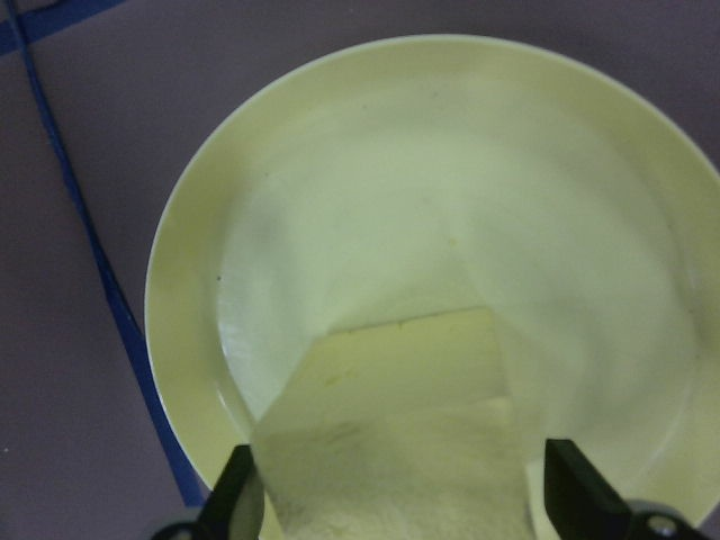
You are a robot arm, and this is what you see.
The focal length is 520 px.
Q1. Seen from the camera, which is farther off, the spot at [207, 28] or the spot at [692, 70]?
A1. spot at [207, 28]

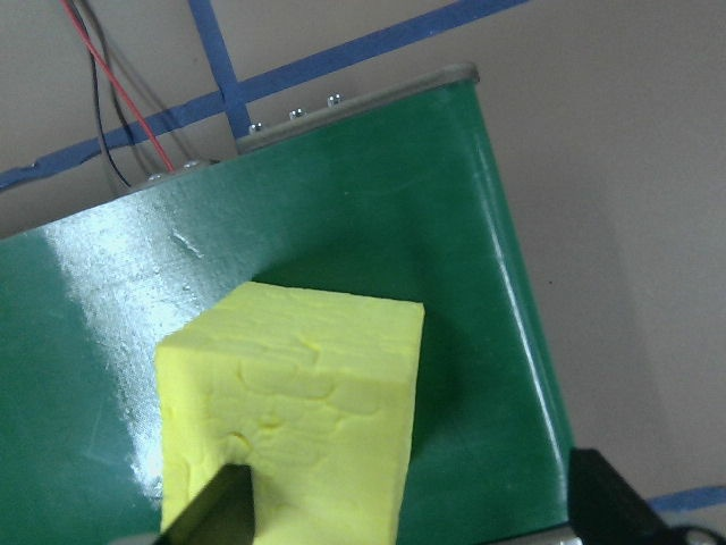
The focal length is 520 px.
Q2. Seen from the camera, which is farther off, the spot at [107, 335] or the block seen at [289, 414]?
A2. spot at [107, 335]

